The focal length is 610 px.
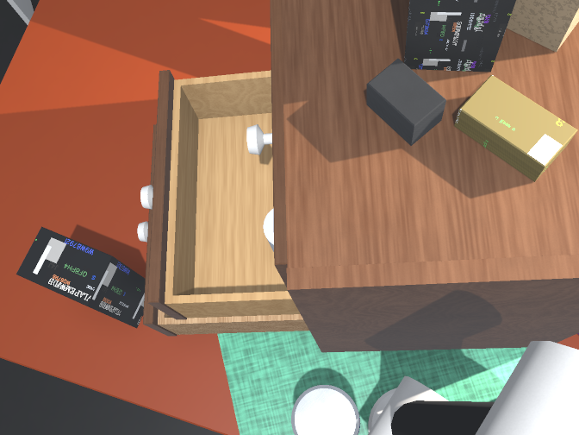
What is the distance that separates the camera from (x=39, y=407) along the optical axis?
1.485 m

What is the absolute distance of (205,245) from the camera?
712 mm

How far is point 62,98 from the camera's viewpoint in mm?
972

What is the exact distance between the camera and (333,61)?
49.5 centimetres

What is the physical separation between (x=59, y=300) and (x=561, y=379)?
762 mm

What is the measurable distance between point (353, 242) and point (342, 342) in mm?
289

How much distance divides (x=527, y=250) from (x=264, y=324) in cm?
38.4

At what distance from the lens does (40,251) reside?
0.708 m

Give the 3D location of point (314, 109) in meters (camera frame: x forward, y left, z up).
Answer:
(0.483, -0.020, 0.085)

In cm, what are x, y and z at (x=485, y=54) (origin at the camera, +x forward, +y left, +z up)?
(45.5, -14.2, 11.8)

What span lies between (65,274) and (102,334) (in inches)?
6.79

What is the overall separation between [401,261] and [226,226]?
32.0 cm

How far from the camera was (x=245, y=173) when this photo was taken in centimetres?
73.6

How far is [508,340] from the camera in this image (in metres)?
0.709

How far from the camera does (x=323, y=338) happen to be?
0.677 meters

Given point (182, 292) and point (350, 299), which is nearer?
point (350, 299)

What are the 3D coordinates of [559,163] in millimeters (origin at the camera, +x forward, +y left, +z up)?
(446, -191, 38)

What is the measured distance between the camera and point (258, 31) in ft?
3.177

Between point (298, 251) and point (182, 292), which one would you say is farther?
point (182, 292)

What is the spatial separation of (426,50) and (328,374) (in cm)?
46.3
